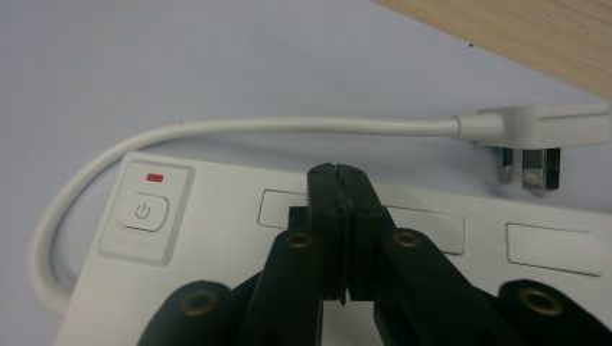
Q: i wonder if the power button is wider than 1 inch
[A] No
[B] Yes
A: A
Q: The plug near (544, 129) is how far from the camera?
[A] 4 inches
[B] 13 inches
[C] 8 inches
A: A
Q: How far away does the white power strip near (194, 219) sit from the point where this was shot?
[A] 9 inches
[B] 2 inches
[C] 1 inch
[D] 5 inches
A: D
